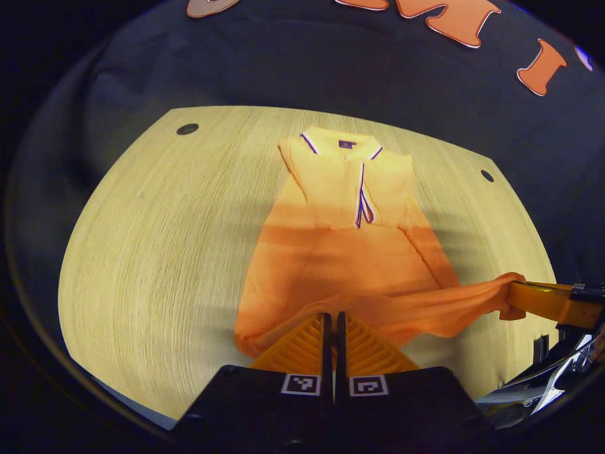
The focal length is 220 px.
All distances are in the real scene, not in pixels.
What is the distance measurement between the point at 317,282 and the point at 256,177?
0.234 metres

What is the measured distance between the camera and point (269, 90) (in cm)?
49.2

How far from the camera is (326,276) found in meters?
0.273

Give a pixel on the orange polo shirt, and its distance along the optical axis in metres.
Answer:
[349,248], 0.304 metres

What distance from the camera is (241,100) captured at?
1.731 ft

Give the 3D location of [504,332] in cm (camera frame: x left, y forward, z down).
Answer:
(-33.6, 21.0, 21.6)

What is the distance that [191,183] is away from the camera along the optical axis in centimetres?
35.5

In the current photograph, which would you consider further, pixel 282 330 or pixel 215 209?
pixel 215 209

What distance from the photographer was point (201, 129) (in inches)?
18.74

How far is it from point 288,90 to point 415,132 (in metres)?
0.417

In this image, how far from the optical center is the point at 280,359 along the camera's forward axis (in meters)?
0.090

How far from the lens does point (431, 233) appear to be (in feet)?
1.074

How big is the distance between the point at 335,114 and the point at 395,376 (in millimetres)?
677

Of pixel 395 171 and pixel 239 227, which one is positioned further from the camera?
pixel 395 171

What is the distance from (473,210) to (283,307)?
461 millimetres

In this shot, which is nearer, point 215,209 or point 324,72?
point 215,209

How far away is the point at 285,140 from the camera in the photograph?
45.4 centimetres

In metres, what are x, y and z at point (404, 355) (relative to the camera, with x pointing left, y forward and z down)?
(-0.046, 0.081, 0.072)
